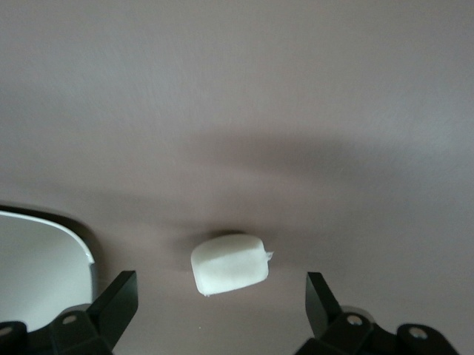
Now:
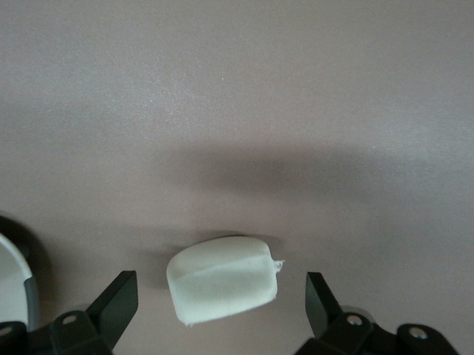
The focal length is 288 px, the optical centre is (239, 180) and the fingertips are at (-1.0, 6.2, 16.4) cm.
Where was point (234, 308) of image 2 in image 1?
[238, 284]
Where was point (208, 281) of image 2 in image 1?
[220, 266]
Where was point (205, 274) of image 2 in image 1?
[218, 261]
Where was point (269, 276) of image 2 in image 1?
[262, 263]
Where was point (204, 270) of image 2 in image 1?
[217, 258]
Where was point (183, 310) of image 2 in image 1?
[203, 286]
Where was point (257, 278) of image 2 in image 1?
[254, 264]
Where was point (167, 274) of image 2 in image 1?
[191, 260]
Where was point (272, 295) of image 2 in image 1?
[264, 276]
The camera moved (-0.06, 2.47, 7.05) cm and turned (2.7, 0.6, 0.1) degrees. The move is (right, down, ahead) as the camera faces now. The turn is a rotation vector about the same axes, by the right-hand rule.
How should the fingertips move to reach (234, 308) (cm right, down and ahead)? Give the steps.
In image 1: (238, 284)
Lens distortion: small
With the camera's turn undone = (238, 284) rotated by (-2.7, -0.6, -0.1) degrees = (235, 300)
Shift in y = 300 - 308 = -8 px, too small to triangulate
Depth by eye: about 16.7 cm
Right of the camera = (x - centre x) * depth / focal length = (234 - 239) * 16.7 / 288 = -0.3 cm
Down from the camera = (y - centre y) * depth / focal length = (308 - 180) * 16.7 / 288 = 7.4 cm
Offset = (right, down, depth) - fingertips = (-0.3, 7.4, 16.7) - (-1.0, 6.2, 16.4) = (0.7, 1.2, 0.3) cm
Between the fingers? maybe
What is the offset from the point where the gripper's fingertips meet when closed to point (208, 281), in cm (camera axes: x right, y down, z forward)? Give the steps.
In image 1: (220, 266)
Lens distortion: small
With the camera's turn undone = (220, 266) rotated by (-2.7, -0.6, -0.1) degrees = (217, 281)
Shift in x = 217 - 208 = 9 px, too small to triangulate
Depth by eye: about 16.4 cm
Right of the camera = (x - centre x) * depth / focal length = (208 - 239) * 16.4 / 288 = -1.8 cm
Down from the camera = (y - centre y) * depth / focal length = (281 - 180) * 16.4 / 288 = 5.8 cm
Offset = (right, down, depth) - fingertips = (-1.8, 5.8, 16.4) - (-1.0, 6.2, 16.4) = (-0.8, -0.4, 0.0) cm
Between the fingers? yes
